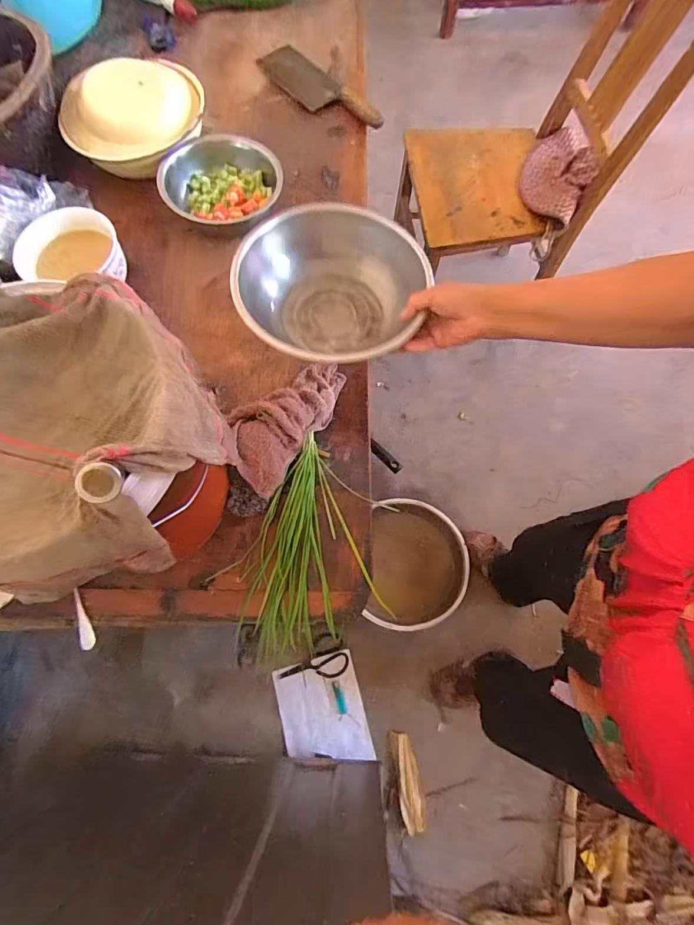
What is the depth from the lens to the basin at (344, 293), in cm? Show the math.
Edges: (229, 283), (433, 283)
Real span across the view ≈ 25.7 cm
Span in pixels = 433 - 229 = 204 px
Focal length ≈ 430 px
Distance = focal length * real span / span in pixels = 430 * 25.7 / 204 = 54.2 cm
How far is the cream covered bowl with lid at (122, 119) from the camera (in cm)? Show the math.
Edges: (57, 114), (203, 114)
Real span across the view ≈ 25.3 cm
Span in pixels = 203 - 57 = 146 px
Distance = focal length * real span / span in pixels = 430 * 25.3 / 146 = 74.5 cm
